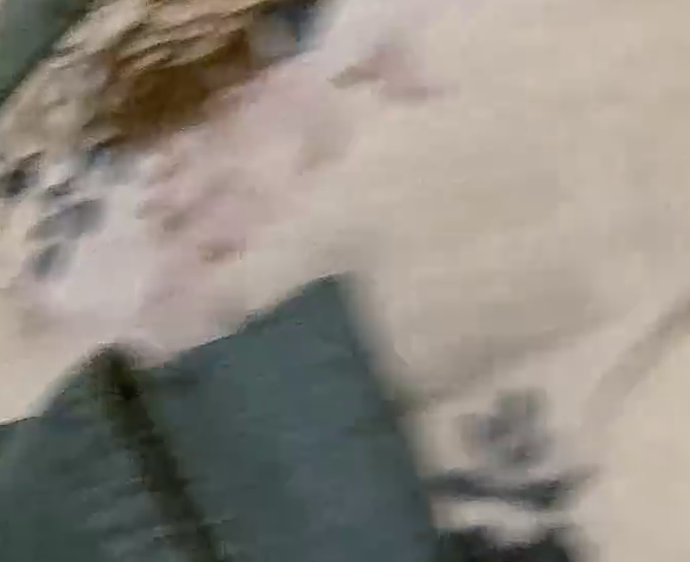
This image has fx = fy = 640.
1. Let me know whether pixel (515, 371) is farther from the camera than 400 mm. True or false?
False
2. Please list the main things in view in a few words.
Patterned cream surface, dark grey-green piece, brown patch
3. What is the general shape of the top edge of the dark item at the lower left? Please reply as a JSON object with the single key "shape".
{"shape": "uneven, with raised peaks"}
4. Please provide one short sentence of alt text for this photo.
A blurry close-up shows a dark grey-green item in front of a pale surface with pink, grey and brown markings.
